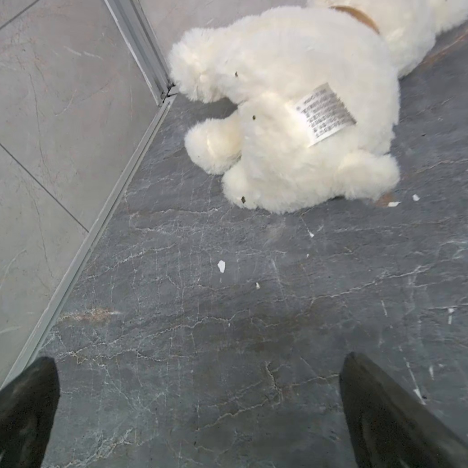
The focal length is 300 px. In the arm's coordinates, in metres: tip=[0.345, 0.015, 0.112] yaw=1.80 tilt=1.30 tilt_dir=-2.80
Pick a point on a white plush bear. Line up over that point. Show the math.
White plush bear: at (306, 66)
Where the gripper would land: (267, 446)
Offset right in the image ≈ 0.071 m
Offset up in the image ≈ 0.141 m
Image right, in the arm's axes = (cos(yaw), sin(yaw)) = (cos(1.80), sin(1.80)) = (-0.227, 0.974)
Image up, in the arm's axes = (-sin(yaw), cos(yaw)) = (-0.974, -0.227)
Move = offset right · image right + offset up · image up = 0.071 · (-0.227, 0.974) + 0.141 · (-0.974, -0.227) = (-0.153, 0.037) m
Goal = tip + move = (0.345, 0.015) + (-0.153, 0.037) = (0.192, 0.052) m
Length of the move = √((-0.153)² + 0.037²) = 0.157 m
Lined up before the move (within 0.02 m)? 0.157 ≥ 0.02, so no
